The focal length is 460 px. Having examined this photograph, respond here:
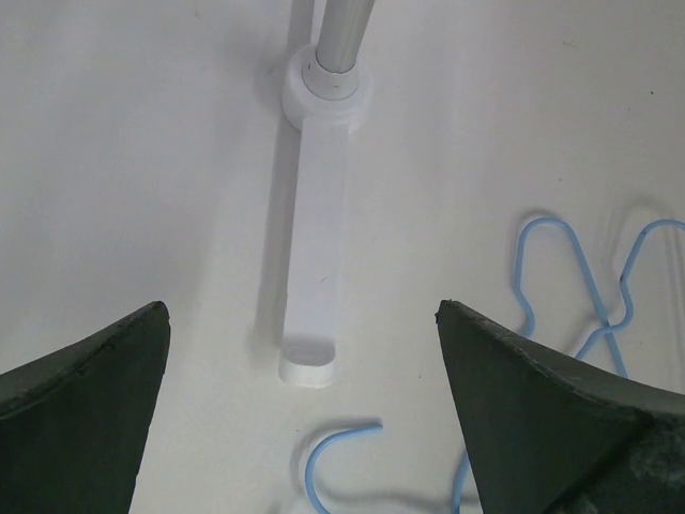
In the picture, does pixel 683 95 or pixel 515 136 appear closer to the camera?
pixel 515 136

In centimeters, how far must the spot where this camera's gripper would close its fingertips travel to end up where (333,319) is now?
10.3

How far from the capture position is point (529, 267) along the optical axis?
29.6cm

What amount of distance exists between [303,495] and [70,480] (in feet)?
0.597

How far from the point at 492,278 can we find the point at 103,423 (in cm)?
24.3

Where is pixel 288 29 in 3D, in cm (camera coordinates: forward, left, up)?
(32.9, 3.9, 16.4)

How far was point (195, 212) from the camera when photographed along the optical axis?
280mm

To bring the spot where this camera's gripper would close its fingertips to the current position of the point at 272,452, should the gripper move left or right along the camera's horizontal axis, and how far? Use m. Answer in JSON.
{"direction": "left", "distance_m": 0.025}

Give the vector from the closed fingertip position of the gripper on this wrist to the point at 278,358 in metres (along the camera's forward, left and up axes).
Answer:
(0.091, 0.021, -0.035)

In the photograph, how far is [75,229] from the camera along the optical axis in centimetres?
26.8

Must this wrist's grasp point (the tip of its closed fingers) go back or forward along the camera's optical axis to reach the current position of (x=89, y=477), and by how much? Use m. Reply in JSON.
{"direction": "back", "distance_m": 0.058}

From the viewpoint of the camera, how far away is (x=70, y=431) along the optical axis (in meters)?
0.083

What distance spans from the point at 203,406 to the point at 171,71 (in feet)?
0.730

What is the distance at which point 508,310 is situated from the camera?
0.286 m

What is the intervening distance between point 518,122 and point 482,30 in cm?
8.0

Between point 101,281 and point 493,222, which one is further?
point 493,222

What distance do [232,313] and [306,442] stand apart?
0.083 metres

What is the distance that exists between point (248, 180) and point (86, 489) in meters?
0.223

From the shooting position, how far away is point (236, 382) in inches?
10.00

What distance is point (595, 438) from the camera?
0.236 ft

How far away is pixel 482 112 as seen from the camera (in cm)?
32.6

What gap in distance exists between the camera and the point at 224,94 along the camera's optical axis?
12.08 inches

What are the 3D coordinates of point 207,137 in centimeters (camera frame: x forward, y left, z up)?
(29.6, 8.9, 7.8)

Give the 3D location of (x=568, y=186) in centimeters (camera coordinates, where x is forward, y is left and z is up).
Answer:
(31.7, -15.0, 4.7)

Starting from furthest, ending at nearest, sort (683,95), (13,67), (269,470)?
(683,95), (13,67), (269,470)

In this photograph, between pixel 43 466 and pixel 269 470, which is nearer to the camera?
pixel 43 466

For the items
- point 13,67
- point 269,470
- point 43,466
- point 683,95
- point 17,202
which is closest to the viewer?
point 43,466
